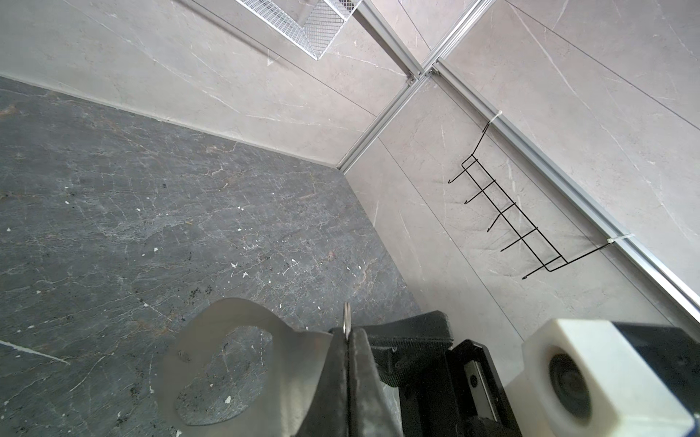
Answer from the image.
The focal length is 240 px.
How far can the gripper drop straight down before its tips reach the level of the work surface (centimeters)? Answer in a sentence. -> To bring its tips level with the work surface, the hand must descend 30.6 cm.
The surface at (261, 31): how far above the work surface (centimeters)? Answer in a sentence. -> Measured up from the work surface, the surface at (261, 31) is at 24.2 cm.
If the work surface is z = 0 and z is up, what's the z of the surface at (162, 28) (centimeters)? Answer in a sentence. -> Relative to the work surface, the height of the surface at (162, 28) is 15.5 cm.
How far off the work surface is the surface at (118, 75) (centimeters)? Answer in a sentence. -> Measured up from the work surface, the surface at (118, 75) is at 4.6 cm.
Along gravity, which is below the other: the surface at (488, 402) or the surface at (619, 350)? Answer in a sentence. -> Of the surface at (488, 402) and the surface at (619, 350), the surface at (488, 402) is lower.
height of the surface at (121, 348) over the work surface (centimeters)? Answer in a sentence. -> Measured up from the work surface, the surface at (121, 348) is at 0.0 cm.
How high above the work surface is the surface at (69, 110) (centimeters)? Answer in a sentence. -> The surface at (69, 110) is 0.0 cm above the work surface.
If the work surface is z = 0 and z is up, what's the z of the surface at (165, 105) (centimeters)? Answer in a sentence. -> The surface at (165, 105) is 1.7 cm above the work surface.
